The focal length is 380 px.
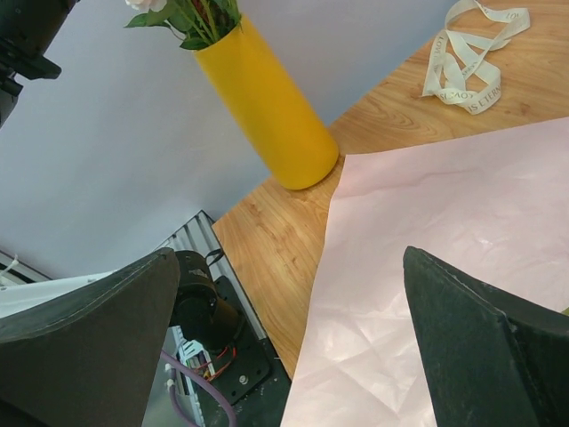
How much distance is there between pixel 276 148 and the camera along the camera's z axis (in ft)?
1.934

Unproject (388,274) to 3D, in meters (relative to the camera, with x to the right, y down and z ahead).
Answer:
(0.124, 0.073, 0.454)

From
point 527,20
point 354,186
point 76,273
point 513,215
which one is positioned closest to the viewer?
point 513,215

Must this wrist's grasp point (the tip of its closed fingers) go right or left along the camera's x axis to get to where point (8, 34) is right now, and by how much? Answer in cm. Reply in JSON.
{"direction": "left", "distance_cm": 19.2}

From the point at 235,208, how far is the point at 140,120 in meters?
0.226

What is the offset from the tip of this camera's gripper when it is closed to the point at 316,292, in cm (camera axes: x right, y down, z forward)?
(4.3, 8.2, 33.2)

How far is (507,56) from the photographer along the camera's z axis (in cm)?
58.8

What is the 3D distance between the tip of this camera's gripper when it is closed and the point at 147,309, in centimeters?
5.1

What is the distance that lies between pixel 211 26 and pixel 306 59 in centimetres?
26.1

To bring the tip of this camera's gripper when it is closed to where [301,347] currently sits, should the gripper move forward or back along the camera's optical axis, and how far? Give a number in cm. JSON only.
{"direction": "forward", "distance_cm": 30.1}

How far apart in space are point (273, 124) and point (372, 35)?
1.064 ft

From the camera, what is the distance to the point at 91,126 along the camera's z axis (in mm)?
626

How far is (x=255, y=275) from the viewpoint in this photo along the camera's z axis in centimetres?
58.7

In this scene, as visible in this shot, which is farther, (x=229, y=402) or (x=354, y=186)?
(x=354, y=186)

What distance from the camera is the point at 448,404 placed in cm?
10.6

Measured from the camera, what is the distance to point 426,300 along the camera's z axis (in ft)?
0.402

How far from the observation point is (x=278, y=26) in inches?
25.49

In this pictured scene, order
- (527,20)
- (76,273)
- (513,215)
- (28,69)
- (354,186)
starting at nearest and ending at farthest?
1. (28,69)
2. (513,215)
3. (354,186)
4. (527,20)
5. (76,273)

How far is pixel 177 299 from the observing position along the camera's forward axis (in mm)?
423

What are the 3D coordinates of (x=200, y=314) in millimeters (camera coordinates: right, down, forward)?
(-98, 118, 447)

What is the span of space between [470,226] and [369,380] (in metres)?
0.210

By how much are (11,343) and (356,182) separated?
53.2 centimetres

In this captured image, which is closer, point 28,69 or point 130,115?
point 28,69

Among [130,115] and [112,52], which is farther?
[130,115]

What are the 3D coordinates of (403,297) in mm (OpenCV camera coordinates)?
(135, 95, 429)

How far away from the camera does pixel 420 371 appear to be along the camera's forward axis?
0.374m

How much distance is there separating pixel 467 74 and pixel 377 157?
0.206 m
